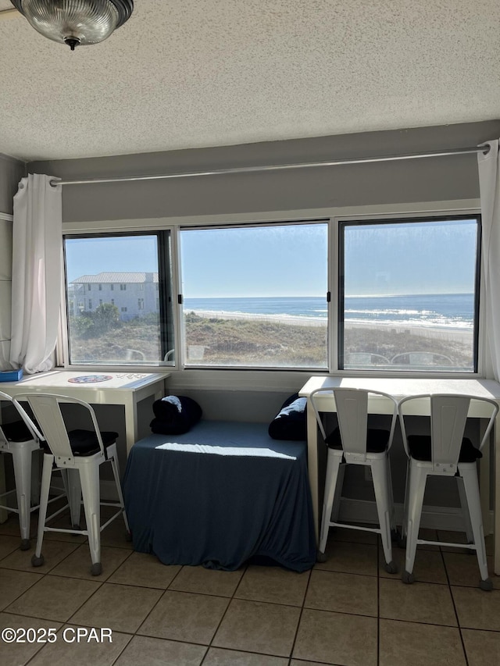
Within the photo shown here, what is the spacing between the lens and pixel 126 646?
218cm

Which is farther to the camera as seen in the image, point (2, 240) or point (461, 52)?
point (2, 240)

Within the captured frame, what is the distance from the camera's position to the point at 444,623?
228 centimetres

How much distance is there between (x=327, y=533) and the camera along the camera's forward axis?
2.85 meters

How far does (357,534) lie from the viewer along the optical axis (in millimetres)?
3188

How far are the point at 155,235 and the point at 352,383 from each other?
177 cm

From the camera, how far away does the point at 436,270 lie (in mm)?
3318

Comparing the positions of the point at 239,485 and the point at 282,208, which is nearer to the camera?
the point at 239,485

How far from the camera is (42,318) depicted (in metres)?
3.73

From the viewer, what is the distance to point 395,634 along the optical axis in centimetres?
221

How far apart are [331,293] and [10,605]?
8.31 ft

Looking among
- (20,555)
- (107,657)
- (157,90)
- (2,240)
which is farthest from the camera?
(2,240)

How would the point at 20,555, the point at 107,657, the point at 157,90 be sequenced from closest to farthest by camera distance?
the point at 107,657, the point at 157,90, the point at 20,555

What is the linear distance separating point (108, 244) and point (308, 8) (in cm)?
244

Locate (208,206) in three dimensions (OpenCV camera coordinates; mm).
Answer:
(-291, -882, 3568)

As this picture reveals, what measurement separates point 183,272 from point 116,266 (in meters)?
0.54

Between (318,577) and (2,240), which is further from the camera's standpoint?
(2,240)

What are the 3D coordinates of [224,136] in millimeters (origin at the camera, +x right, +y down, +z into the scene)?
(-163, -1263, 3285)

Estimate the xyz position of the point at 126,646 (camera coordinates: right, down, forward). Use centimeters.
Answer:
(-53, 134, 218)

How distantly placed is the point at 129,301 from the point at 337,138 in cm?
188

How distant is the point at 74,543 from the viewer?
3.15 meters

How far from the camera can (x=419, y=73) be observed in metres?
2.40

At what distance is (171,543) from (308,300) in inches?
70.0
